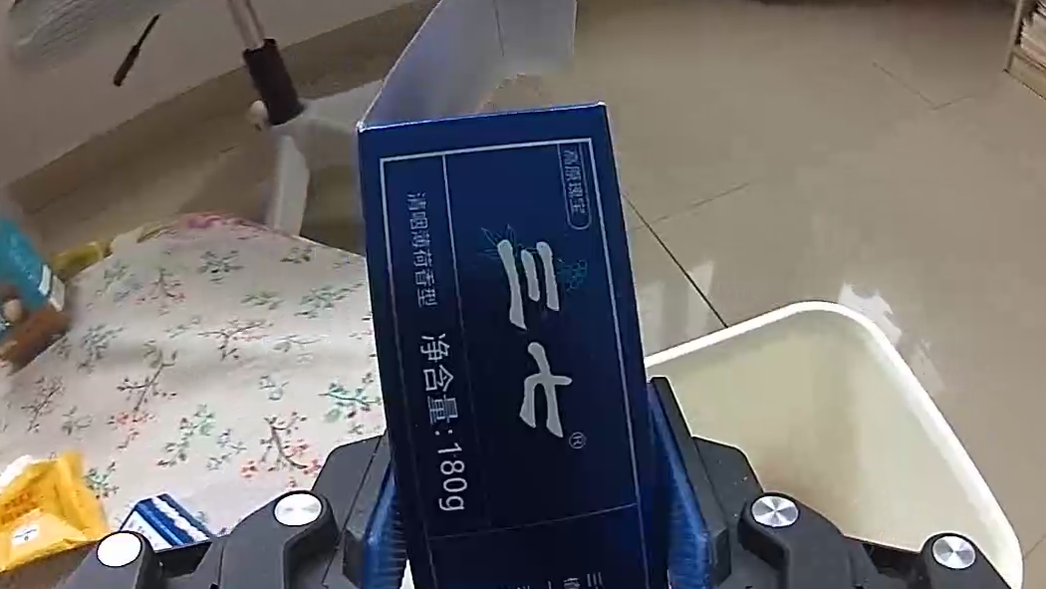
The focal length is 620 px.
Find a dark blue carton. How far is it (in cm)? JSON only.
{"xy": [516, 391], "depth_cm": 8.7}
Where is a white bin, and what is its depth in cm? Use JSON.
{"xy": [859, 391], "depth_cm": 32.9}
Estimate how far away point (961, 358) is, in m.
0.565
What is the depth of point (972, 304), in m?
0.609
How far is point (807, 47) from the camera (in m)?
1.057
